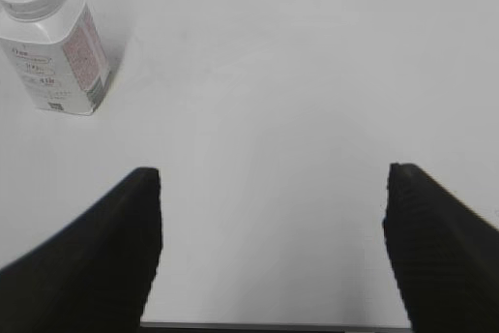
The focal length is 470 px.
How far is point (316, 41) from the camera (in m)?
0.48
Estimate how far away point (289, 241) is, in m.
0.36
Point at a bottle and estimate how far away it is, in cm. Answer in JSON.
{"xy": [60, 62], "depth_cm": 36.2}
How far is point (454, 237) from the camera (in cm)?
8.4
